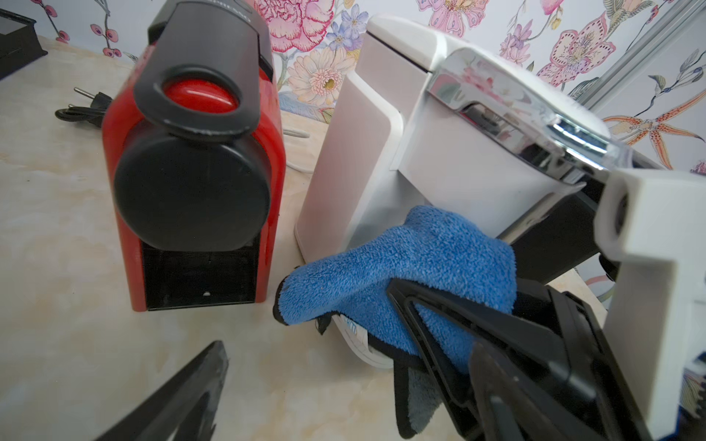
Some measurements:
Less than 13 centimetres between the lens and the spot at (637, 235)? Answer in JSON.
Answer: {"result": true}
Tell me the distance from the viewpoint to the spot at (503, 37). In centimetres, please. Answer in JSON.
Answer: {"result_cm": 50.3}
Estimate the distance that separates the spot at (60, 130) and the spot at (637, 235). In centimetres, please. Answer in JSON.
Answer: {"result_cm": 47.8}
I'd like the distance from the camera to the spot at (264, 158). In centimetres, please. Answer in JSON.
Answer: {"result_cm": 11.9}
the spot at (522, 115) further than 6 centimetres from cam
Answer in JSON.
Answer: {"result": true}
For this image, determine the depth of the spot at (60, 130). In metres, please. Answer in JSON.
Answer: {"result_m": 0.280}
